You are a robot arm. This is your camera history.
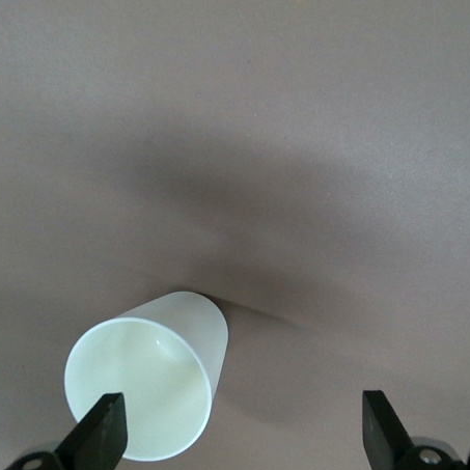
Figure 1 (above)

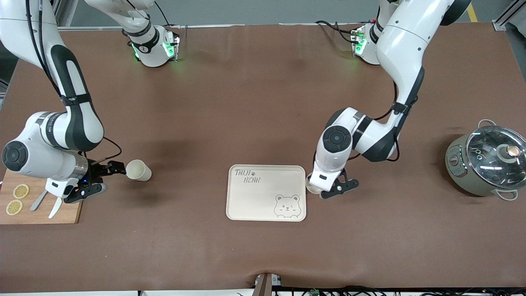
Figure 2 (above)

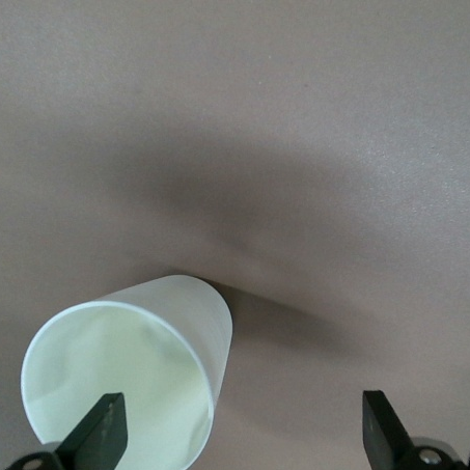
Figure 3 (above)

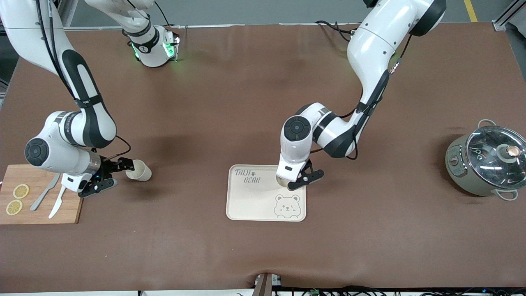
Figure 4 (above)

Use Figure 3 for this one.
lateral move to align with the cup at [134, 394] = left by 5.5 centimetres
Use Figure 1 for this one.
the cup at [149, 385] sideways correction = left by 6.2 centimetres
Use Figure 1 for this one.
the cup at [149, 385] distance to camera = 24.3 centimetres
